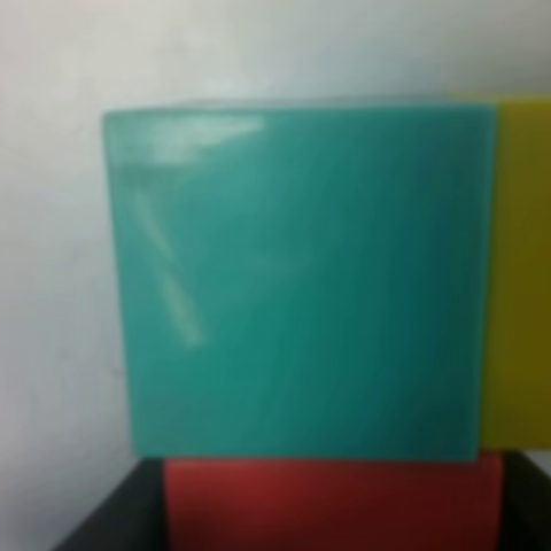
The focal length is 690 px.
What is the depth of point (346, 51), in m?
0.098
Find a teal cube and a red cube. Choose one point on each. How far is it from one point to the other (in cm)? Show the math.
Teal cube: pixel (302, 247), depth ≈ 8.1 cm
Red cube: pixel (229, 505), depth ≈ 9.4 cm
Difference across the image ≈ 3.6 cm
Depth difference = 9.4 - 8.1 = 1.3 cm
Distance = √(difference across the image² + depth difference²) = √(3.6² + 1.3²) = 3.8 cm
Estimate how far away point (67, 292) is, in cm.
10.3
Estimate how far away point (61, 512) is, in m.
0.112
